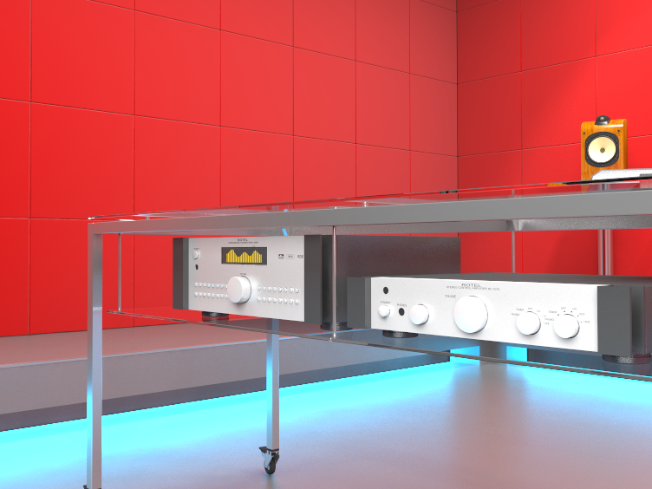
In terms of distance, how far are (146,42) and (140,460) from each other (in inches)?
85.0

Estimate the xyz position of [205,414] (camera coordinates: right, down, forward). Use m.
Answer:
(-0.45, 0.63, 2.85)

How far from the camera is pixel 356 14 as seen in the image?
4.64 m

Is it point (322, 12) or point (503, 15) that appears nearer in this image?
point (322, 12)

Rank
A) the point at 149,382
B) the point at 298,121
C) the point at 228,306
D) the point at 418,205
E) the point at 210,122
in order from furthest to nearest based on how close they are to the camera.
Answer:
the point at 298,121 → the point at 210,122 → the point at 149,382 → the point at 228,306 → the point at 418,205

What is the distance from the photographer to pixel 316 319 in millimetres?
1220

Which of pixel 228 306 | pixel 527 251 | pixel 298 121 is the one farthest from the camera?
pixel 527 251

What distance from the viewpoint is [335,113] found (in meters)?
4.51

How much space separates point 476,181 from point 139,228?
3.92 m

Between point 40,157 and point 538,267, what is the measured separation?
10.0ft

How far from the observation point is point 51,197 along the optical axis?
3.31 meters

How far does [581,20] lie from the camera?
4.66 m

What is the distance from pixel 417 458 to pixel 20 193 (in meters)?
2.01

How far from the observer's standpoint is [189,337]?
3.17m

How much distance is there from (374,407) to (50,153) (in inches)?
69.2

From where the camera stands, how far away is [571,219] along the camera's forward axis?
1.44m

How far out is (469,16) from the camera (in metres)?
5.25

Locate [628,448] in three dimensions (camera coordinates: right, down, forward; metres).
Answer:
(0.93, 0.63, 2.42)

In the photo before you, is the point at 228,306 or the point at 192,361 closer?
the point at 228,306

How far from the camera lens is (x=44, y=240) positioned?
3.29m

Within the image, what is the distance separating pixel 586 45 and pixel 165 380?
3289 mm

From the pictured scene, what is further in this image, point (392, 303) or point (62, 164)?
point (62, 164)

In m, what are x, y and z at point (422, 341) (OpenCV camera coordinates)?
(0.14, 0.14, 1.13)
